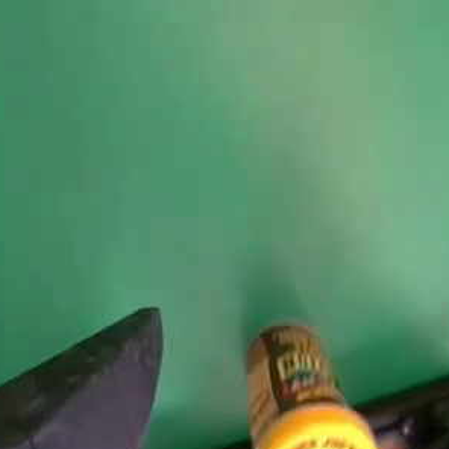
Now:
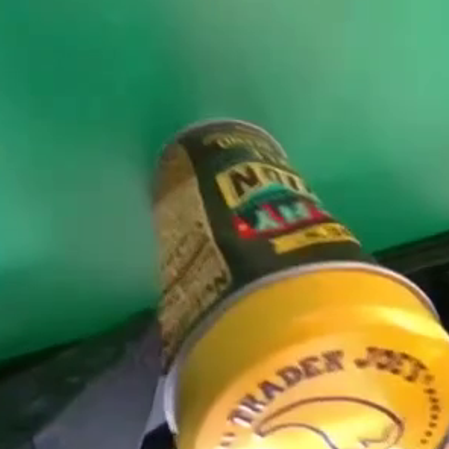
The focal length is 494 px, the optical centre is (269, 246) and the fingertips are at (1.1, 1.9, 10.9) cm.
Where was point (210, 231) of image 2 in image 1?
[271, 390]
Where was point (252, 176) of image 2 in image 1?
[292, 360]
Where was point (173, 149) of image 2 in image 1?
[257, 340]
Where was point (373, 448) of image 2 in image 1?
out of view
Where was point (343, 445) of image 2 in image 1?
out of view
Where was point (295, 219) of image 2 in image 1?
[307, 384]
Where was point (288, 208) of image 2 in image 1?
[306, 378]
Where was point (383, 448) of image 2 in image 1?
out of view
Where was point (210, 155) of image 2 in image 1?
[274, 347]
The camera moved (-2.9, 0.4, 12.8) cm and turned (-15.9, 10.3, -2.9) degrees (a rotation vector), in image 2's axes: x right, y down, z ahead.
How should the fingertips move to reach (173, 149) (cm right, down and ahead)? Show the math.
In image 1: (257, 340)
Lens distortion: small
Without the rotation = (257, 340) rotated by (15.9, -10.3, 2.9) degrees = (166, 199)
Disparity in y = 199 - 149 = 50 px
Pixels from centre = 199 - 246 = -47 px
Depth = (focal length * move down - pixels from centre * move ahead) / disparity = (494 * 0.4 - (-47) * 12.8) / 50 = (197.6 - (-601.6)) / 50 = 799.2 / 50 = 16.0 cm
Right of the camera = (x - centre x) * depth / focal length = (173 - 269) * 16.0 / 494 = -3.1 cm
Down from the camera = (y - centre y) * depth / focal length = (149 - 246) * 16.0 / 494 = -3.1 cm
From the fingertips = (right, down, depth) - fingertips = (-3.1, -3.1, 16.0) - (1.1, 1.9, 10.9) = (-4.2, -5.0, 5.1) cm
Between the fingers? no
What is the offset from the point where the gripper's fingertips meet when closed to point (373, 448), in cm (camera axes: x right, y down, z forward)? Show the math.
In image 1: out of view, so can't triangulate
Depth ~ 9.2 cm
Right of the camera = (x - centre x) * depth / focal length = (373 - 269) * 9.2 / 494 = 1.9 cm
Down from the camera = (y - centre y) * depth / focal length = (448 - 246) * 9.2 / 494 = 3.8 cm
From the fingertips = (right, down, depth) - fingertips = (1.9, 3.8, 9.2) - (1.1, 1.9, 10.9) = (0.8, 1.9, -1.7) cm
Between the fingers? maybe
